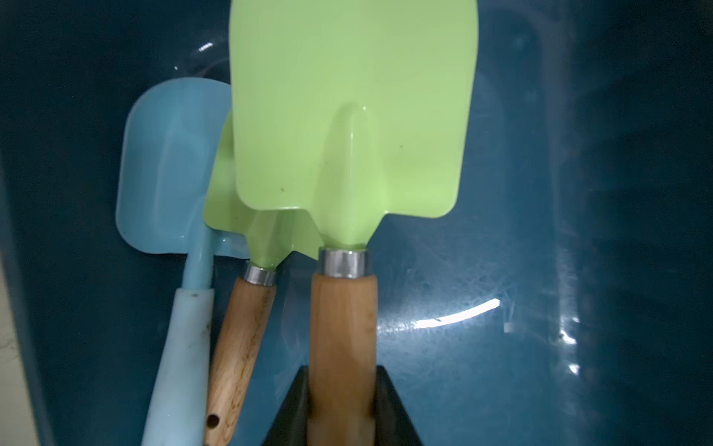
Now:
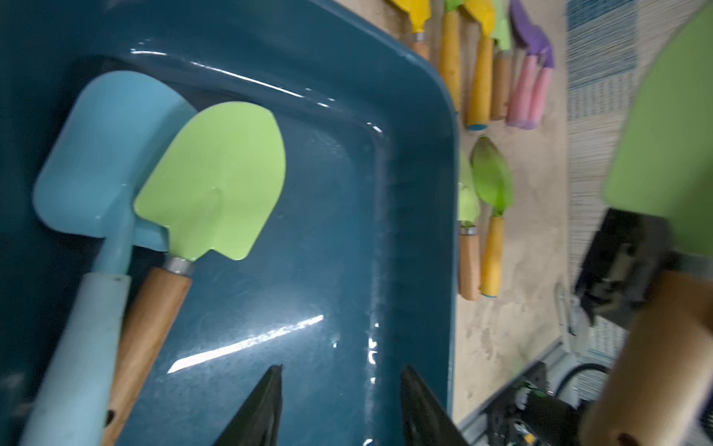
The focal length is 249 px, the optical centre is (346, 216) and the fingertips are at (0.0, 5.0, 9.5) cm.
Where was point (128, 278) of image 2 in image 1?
[209, 291]
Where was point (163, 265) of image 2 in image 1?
[244, 274]
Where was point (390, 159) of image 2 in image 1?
[577, 41]
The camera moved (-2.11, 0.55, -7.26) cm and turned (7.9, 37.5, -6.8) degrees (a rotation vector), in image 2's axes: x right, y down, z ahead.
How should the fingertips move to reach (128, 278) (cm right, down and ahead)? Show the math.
Same point in image 1: (209, 291)
Lens distortion: small
With the camera's turn undone = (209, 291) rotated by (-7.9, -37.5, 6.8) degrees = (-307, 401)
Shift in x = -307 − 128 = -435 px
Pixels from centre = -307 − 346 = -653 px
Depth = (focal length × move right − pixels from centre × move ahead) / shift = (249 × (-2.11) − (-653) × (-7.26)) / (-435) = (-525.39 − 4740.78) / (-435) = -5266.17 / (-435) = 12.1 cm
Right of the camera ≈ -10.6 cm
Down from the camera ≈ 2.8 cm
From the fingertips = (right, down, depth) − fingertips = (-10.6, 2.8, 12.1) − (0.0, 5.0, 9.5) = (-10.6, -2.2, 2.6) cm
Between the fingers? no
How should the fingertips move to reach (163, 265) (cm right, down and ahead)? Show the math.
Same point in image 1: (244, 274)
Lens distortion: small
With the camera's turn undone = (244, 274) rotated by (-7.9, -37.5, 6.8) degrees = (-126, 343)
Shift in x = -126 − 163 = -289 px
Pixels from centre = -126 − 346 = -472 px
Depth = (focal length × move right − pixels from centre × move ahead) / shift = (249 × (-2.11) − (-472) × (-7.26)) / (-289) = (-525.39 − 3426.72) / (-289) = -3952.11 / (-289) = 13.7 cm
Right of the camera ≈ -10.0 cm
Down from the camera ≈ 2.5 cm
From the fingertips = (right, down, depth) − fingertips = (-10.0, 2.5, 13.7) − (0.0, 5.0, 9.5) = (-10.0, -2.5, 4.2) cm
Between the fingers? no
